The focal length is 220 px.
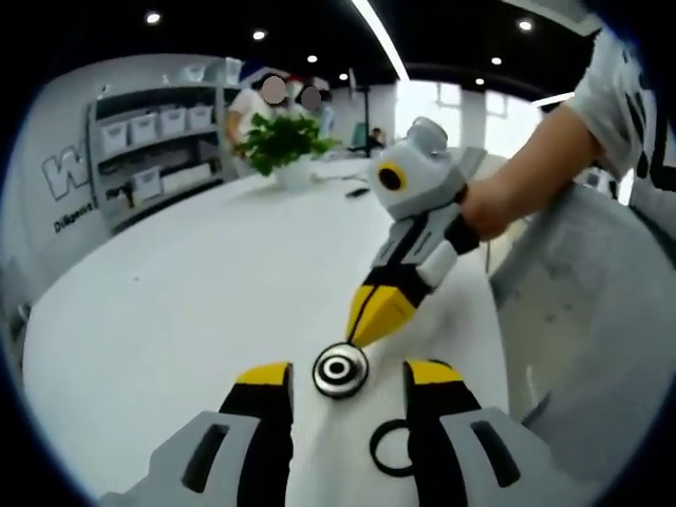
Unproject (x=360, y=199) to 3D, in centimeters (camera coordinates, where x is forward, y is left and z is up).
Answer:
(63.4, -4.4, 17.5)

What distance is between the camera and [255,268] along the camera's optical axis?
32.9cm

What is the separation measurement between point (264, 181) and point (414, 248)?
1056 mm

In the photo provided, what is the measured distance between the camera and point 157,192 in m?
1.607

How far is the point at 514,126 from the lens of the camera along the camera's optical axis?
10.505 ft

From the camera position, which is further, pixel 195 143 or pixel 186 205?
pixel 195 143

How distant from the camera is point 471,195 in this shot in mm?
181

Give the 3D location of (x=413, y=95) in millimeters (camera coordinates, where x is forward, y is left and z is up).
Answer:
(3819, -1498, 3610)

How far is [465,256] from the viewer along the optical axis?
0.344 m

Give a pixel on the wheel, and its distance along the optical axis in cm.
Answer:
(340, 370), 16.3 cm

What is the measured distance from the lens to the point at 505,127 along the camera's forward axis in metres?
3.334

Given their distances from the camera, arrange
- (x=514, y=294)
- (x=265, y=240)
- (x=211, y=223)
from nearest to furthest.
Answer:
(x=514, y=294), (x=265, y=240), (x=211, y=223)

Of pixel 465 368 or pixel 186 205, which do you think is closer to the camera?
pixel 465 368

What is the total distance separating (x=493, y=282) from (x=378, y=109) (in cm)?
513.9

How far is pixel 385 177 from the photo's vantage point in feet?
0.617

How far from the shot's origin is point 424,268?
0.479 ft

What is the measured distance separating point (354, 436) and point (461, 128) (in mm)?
5318

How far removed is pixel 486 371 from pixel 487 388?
0.77 inches
